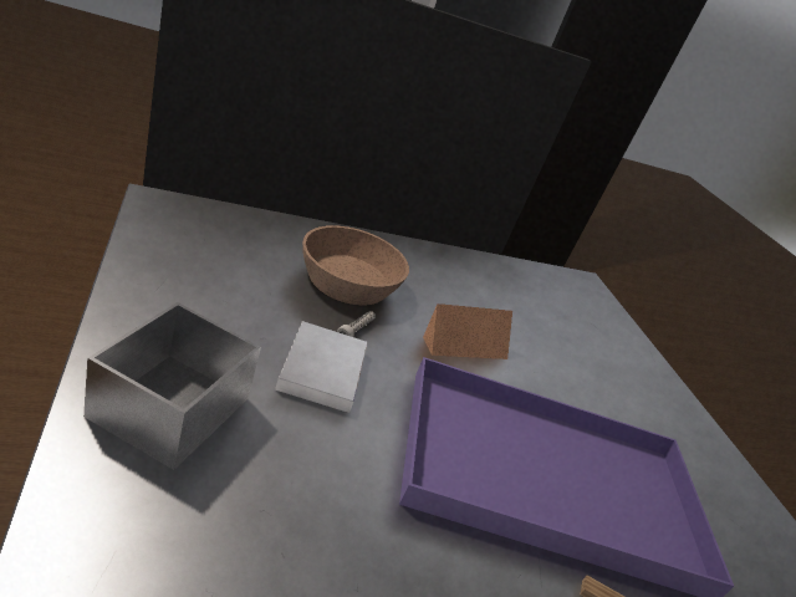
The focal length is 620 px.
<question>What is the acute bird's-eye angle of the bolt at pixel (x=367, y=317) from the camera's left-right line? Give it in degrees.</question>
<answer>59°</answer>
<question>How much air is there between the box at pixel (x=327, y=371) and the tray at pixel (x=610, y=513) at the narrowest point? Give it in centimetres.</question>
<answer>6.3 cm</answer>
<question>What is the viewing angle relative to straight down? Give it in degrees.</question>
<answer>59°</answer>
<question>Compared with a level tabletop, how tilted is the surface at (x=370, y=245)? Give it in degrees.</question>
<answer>70°</answer>
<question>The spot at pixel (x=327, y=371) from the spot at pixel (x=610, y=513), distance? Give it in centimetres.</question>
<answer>31.8 cm</answer>
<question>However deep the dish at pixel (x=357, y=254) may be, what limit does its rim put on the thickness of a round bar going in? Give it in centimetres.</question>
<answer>13.6 cm</answer>
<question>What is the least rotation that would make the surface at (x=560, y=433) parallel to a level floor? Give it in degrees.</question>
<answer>0°</answer>
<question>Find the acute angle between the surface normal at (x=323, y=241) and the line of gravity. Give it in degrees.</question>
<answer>67°</answer>
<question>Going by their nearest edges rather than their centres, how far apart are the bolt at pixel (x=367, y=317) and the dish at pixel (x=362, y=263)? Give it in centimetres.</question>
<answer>2.0 cm</answer>
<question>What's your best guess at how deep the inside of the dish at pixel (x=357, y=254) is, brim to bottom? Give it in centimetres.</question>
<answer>3.5 cm</answer>
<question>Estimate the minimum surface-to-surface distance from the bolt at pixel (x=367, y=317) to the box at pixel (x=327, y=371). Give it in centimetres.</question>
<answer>0.5 cm</answer>
